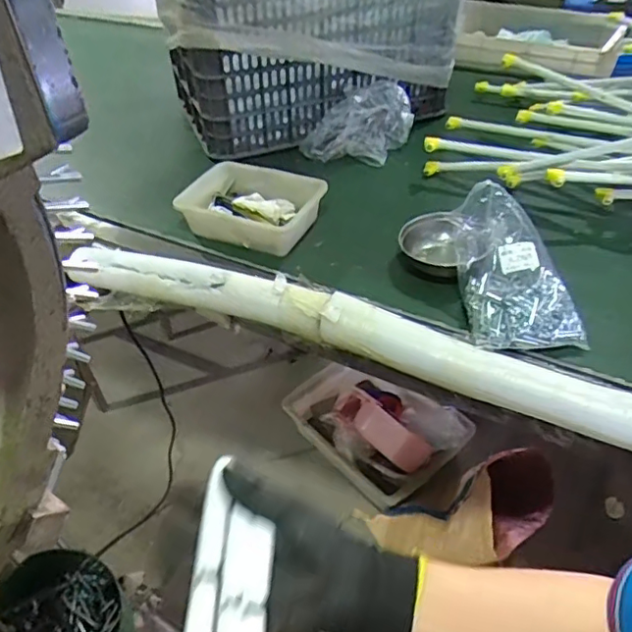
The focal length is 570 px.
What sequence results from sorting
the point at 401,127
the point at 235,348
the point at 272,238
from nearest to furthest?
the point at 272,238, the point at 401,127, the point at 235,348

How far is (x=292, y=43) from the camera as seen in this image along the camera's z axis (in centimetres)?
108.3

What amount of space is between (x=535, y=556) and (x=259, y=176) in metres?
1.320

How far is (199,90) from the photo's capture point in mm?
1165

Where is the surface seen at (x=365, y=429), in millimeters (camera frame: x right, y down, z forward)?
(142, 325, 1642)

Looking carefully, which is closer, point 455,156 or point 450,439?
point 455,156

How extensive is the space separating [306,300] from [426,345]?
7.77 inches

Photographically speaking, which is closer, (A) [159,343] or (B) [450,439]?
(B) [450,439]

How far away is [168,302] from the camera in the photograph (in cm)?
97.4

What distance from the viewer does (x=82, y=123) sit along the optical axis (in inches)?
8.22

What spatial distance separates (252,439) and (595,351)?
1.156 m

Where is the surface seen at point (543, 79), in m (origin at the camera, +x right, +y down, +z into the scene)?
(0.550, -0.573, 1.385)

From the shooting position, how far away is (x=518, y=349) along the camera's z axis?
32.26 inches

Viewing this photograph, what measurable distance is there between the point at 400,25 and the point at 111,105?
0.742 metres

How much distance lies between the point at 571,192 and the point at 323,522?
951mm

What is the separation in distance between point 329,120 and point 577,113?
1.742 feet

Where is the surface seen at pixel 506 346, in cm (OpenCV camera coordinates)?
(27.3, 4.4, 81.9)

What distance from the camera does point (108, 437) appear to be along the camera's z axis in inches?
70.67

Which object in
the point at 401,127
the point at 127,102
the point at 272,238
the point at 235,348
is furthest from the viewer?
the point at 235,348

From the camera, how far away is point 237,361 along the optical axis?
207.1 cm

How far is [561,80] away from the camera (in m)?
1.341

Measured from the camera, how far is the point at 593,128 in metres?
1.124

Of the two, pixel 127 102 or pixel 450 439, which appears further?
pixel 450 439
